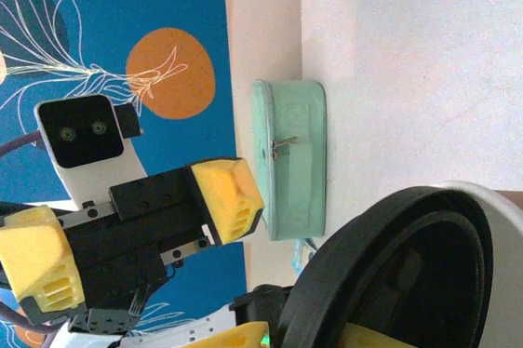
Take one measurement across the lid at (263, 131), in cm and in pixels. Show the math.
Real size ≈ 23.9 cm
Opposite edges: (262, 80), (266, 225)
Apparent size = √((266 - 262)² + (225 - 80)²) = 145 px
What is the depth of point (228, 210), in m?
0.220
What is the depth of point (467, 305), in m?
0.122
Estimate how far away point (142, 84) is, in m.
0.677
